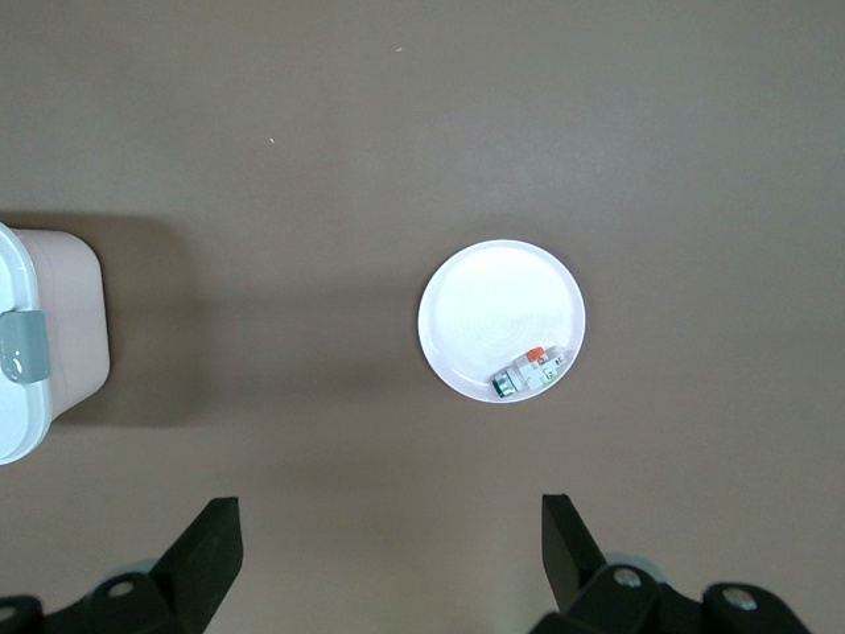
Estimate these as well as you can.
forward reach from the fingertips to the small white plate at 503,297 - 42 cm
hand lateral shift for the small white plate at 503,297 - 10 cm right
